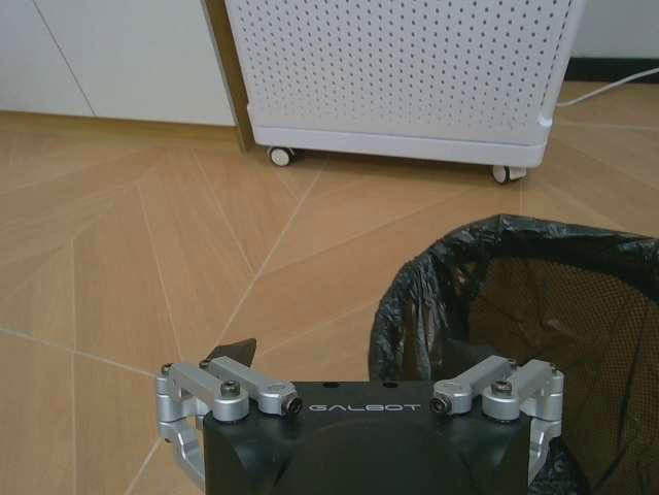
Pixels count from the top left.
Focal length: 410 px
**Straight-line distance, the surface at (302,176) to the bin located at (535,339)? Answer in cm.**
about 60.8 cm

**The surface at (302,176) is how far from the camera? Answer in cm.**
about 85.8 cm

**Which lies at the greater depth: the surface at (29,401) or the bin located at (535,339)?**
the surface at (29,401)

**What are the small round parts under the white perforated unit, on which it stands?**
Wheels

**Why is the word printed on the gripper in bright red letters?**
The word on the gripper is in light grey or white letters, not red.

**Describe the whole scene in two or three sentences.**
A robot gripper with silver linkages and a dark body reaches into view above a wood-look tiled floor. To its right is a mesh trash bin with a black plastic liner. In the background, a white perforated unit on casters stands beside pale panels.

**Looking at this photo, what's the depth of the surface at (423,194)? Answer in cm.**
about 77.4 cm

